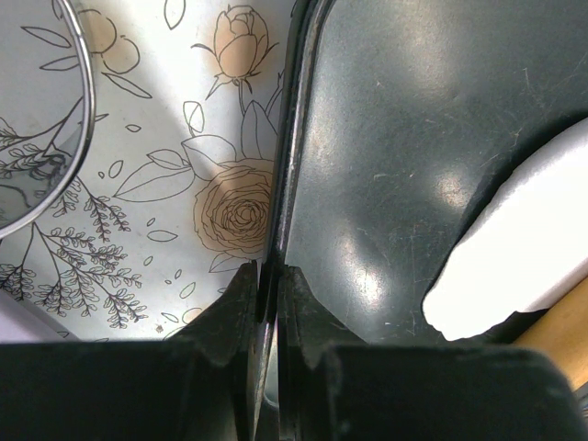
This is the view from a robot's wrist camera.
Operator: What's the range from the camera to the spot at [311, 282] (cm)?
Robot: 17.0cm
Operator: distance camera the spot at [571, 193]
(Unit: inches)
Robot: 7.2in
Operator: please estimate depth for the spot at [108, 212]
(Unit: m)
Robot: 0.124m
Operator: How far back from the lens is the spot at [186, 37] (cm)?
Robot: 10.6cm
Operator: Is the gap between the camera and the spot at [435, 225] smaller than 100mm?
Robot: nope
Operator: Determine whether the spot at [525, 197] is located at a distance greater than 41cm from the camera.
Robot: nope
